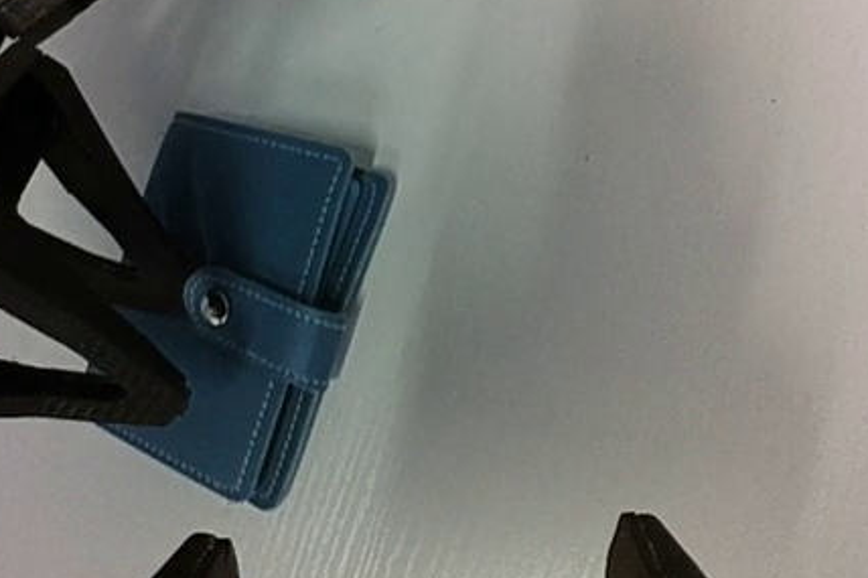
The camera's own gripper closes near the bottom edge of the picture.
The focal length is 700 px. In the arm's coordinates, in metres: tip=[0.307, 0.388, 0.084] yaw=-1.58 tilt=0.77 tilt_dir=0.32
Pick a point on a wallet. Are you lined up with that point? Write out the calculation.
Wallet: at (276, 213)
Spot straight below the gripper: (508, 488)
Gap right in the picture: about -0.061 m
Gap up in the picture: about 0.078 m
Picture right, in the arm's axes = (cos(yaw), sin(yaw)) = (cos(-1.58), sin(-1.58)) = (-0.009, -1.000)
Picture up, in the arm's axes = (-sin(yaw), cos(yaw)) = (1.000, -0.009)
Move = gap right * picture right + gap up * picture up = -0.061 * (-0.009, -1.000) + 0.078 * (1.000, -0.009) = (0.079, 0.060) m
Target = tip + move = (0.307, 0.388) + (0.079, 0.060) = (0.386, 0.448) m
Distance to move = sqrt(0.079^2 + 0.060^2) = 0.099 m
Lined up (within 0.02 m)? 0.099 >= 0.02, so no
